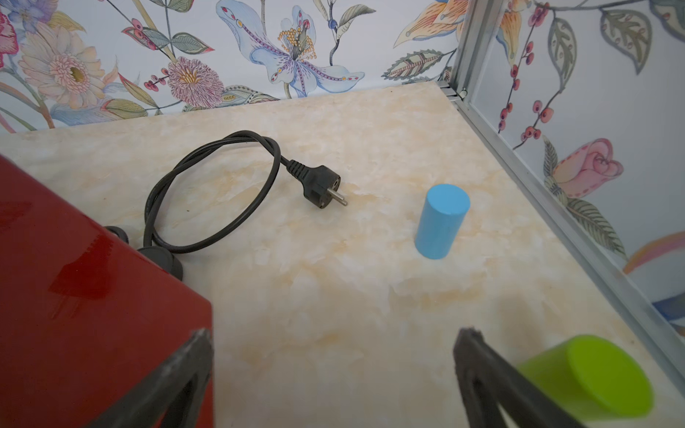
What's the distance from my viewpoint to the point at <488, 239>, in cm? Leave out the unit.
22.7
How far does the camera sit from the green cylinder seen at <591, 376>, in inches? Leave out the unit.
4.5
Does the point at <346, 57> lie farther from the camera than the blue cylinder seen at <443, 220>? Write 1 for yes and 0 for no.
1
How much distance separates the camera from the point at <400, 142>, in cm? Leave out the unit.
32.1
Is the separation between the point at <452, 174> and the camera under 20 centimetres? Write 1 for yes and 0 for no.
0
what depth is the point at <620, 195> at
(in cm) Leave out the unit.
24.7
